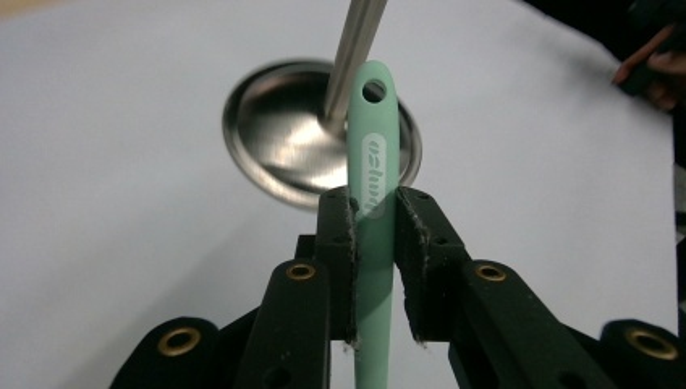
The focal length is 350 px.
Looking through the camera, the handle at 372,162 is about 3.6in away.
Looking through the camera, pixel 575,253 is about 10.2in away.
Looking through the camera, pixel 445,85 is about 13.0in away.
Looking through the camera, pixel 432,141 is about 11.2in away.
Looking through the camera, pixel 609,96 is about 15.5in away.
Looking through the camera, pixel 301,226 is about 8.5in away.
